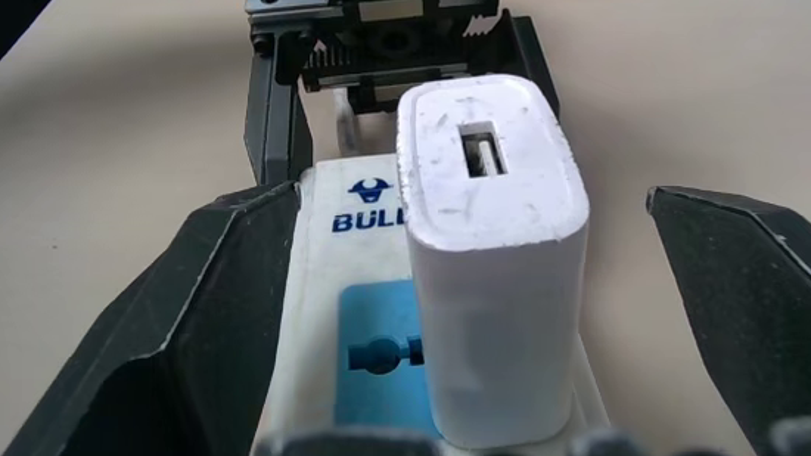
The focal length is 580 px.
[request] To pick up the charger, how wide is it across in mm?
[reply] 24 mm.
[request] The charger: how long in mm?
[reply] 59 mm.
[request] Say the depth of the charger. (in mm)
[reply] 75 mm.
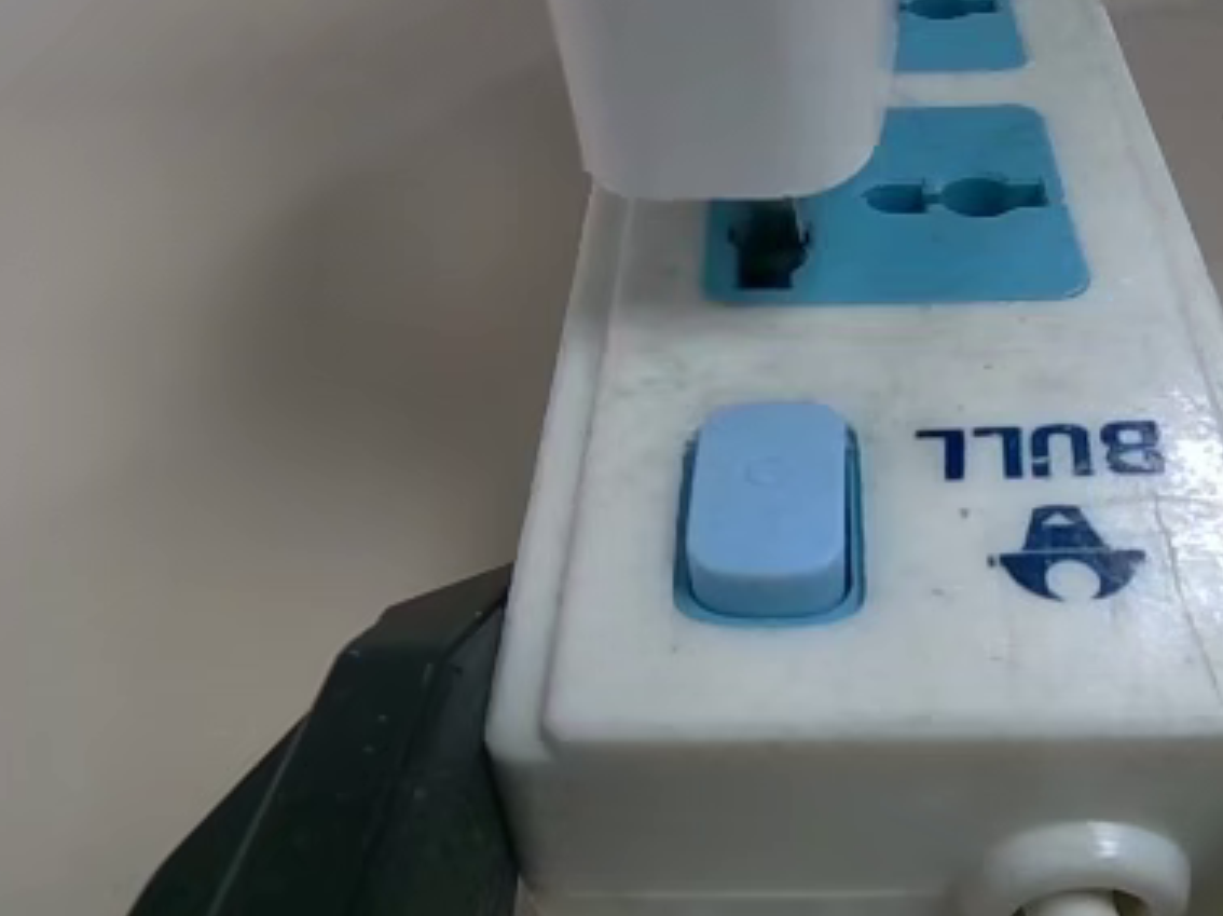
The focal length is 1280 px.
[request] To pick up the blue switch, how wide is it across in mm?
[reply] 12 mm.
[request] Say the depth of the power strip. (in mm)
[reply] 88 mm.
